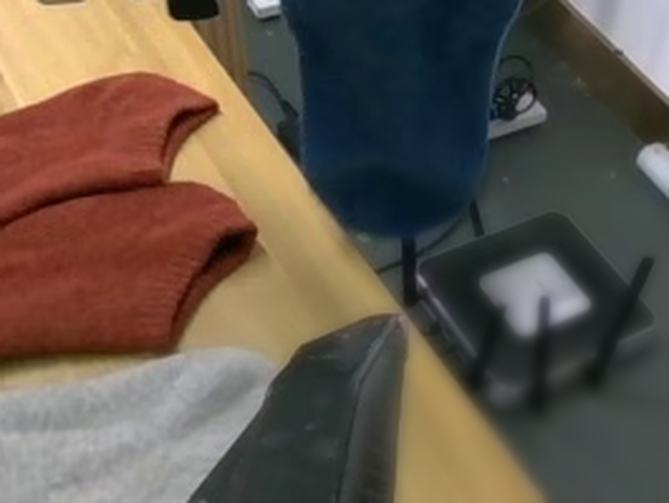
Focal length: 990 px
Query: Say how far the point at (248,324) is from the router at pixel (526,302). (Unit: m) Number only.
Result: 0.837
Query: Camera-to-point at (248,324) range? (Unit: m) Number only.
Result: 0.423
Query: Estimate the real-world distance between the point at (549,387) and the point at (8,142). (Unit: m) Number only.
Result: 0.801
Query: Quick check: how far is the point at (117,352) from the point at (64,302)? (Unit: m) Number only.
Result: 0.034
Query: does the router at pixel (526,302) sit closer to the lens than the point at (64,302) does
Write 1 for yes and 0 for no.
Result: 0
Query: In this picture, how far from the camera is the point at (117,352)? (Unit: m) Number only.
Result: 0.415
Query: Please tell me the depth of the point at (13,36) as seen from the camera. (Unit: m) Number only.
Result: 0.587
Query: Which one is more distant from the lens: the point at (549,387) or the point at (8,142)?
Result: point at (549,387)
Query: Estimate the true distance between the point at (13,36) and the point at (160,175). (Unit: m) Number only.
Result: 0.175
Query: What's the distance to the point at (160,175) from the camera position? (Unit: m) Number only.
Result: 0.473
